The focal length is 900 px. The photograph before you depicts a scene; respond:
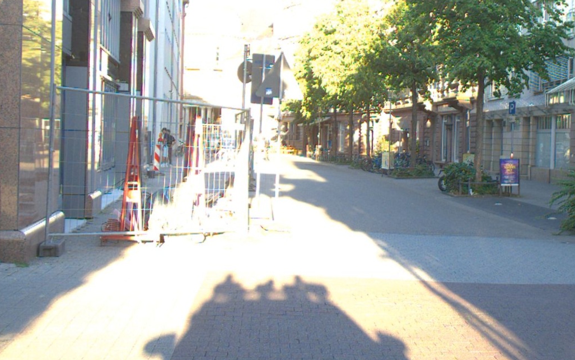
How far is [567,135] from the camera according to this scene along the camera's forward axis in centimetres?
3787

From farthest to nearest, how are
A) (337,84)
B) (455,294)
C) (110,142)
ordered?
1. (337,84)
2. (110,142)
3. (455,294)

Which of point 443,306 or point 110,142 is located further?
point 110,142

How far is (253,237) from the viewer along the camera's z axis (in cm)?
1419

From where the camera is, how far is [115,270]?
1055 centimetres

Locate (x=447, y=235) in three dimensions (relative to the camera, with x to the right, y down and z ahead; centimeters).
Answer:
(308, 102, 1728)

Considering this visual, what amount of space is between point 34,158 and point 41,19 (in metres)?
1.73

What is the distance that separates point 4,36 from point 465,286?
20.0 ft

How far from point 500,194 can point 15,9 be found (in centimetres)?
2302

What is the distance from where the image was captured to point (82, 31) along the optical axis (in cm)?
1746

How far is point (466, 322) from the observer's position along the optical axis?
836 cm

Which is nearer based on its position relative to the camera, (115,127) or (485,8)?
(115,127)

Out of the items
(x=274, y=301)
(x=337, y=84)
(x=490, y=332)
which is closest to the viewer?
(x=490, y=332)

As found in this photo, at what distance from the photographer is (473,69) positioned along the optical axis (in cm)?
2925

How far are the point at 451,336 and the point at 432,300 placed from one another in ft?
5.44

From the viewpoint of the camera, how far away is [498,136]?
49.4m

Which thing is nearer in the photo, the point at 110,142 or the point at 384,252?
the point at 384,252

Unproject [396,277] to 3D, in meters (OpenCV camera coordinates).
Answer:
(1.33, 1.14, 10.98)

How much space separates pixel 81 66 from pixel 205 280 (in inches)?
335

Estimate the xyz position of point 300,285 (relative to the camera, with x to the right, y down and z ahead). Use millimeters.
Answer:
(148, 1107, 10068)

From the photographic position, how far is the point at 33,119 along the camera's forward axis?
1160cm

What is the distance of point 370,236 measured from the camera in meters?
16.4

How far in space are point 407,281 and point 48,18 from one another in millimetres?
5932
